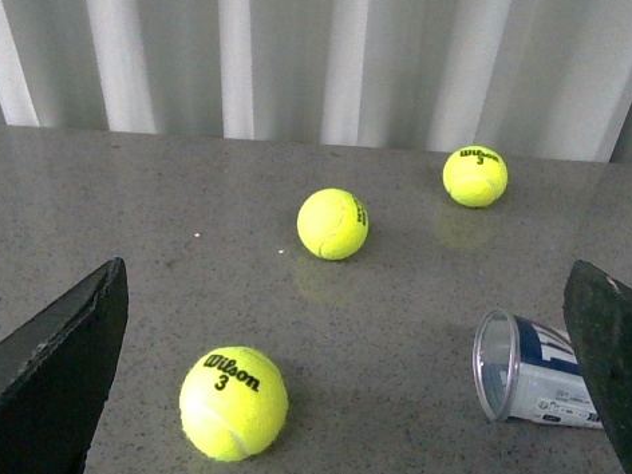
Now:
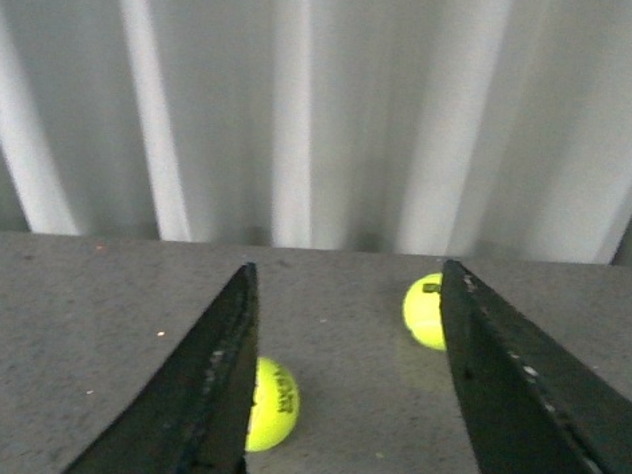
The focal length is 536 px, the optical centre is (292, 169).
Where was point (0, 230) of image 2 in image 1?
[86, 129]
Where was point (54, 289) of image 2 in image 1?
[144, 166]
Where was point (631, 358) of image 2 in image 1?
[628, 218]
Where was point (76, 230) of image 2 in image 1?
[154, 128]
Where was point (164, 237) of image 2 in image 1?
[228, 135]
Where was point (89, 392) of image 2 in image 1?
[191, 228]
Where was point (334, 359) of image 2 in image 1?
[387, 213]
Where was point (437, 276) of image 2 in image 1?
[469, 150]
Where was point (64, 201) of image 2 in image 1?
[148, 98]
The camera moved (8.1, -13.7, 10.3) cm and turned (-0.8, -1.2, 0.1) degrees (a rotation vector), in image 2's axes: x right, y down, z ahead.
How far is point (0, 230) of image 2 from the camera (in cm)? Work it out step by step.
Match in image 1: (86, 129)
Lens distortion: small
With the camera's turn undone = (86, 129) rotated by (0.8, 1.2, -0.1) degrees = (98, 122)
Parallax in y = 122 - 230 = -108 px
Pixels from centre = 122 - 169 = -47 px
Depth = (focal length * move down - pixels from centre * move ahead) / parallax = (536 * (-13.7) - (-47) * 10.3) / (-108) = (-7343.2 - (-484.1)) / (-108) = -6859.1 / (-108) = 63.5 cm
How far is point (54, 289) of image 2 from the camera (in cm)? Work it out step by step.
Match in image 1: (144, 166)
Lens distortion: small
With the camera's turn undone = (144, 166) rotated by (0.8, 1.2, -0.1) degrees = (156, 159)
Parallax in y = 159 - 289 = -130 px
Pixels from centre = 159 - 169 = -10 px
Depth = (focal length * move down - pixels from centre * move ahead) / parallax = (536 * (-13.7) - (-10) * 10.3) / (-130) = (-7343.2 - (-103)) / (-130) = -7240.2 / (-130) = 55.7 cm
